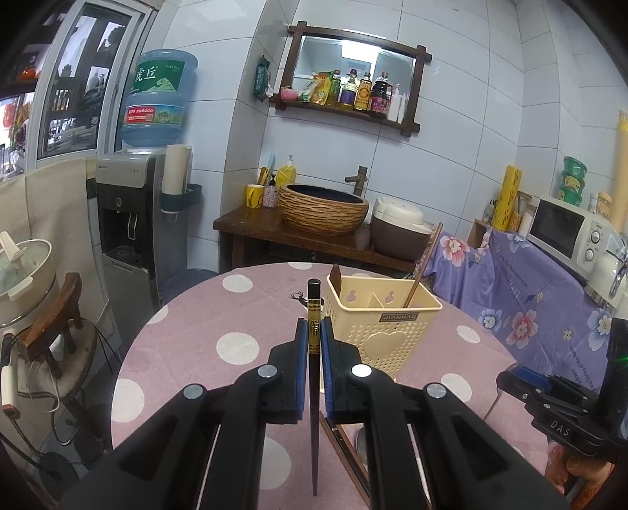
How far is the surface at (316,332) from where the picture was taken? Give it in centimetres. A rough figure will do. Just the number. 12
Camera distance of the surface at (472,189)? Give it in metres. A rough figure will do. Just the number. 1.13
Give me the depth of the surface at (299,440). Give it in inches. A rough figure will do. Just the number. 9
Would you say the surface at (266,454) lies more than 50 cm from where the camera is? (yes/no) No.
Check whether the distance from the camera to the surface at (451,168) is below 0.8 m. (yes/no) No.
